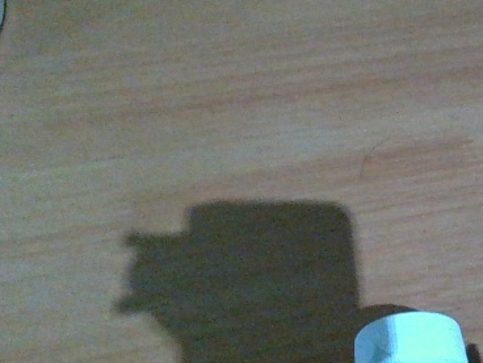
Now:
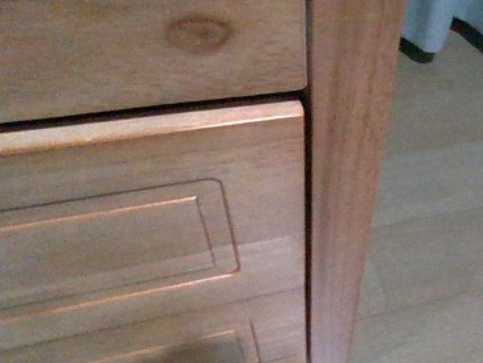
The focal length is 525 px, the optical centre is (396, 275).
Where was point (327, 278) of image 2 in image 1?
out of view
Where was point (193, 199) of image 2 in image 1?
out of view
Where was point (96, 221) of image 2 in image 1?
out of view
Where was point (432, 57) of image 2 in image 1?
out of view
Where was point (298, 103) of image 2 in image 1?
out of view
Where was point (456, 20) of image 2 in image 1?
out of view
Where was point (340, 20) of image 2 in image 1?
out of view
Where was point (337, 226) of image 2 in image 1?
out of view
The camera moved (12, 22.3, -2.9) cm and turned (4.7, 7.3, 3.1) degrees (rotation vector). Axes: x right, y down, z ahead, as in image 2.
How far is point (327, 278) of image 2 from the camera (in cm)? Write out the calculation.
Same point in image 1: out of view, so can't triangulate
Depth by eye ≈ 33.6 cm
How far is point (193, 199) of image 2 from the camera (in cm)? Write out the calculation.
Same point in image 1: out of view, so can't triangulate
Depth by eye ≈ 23.7 cm
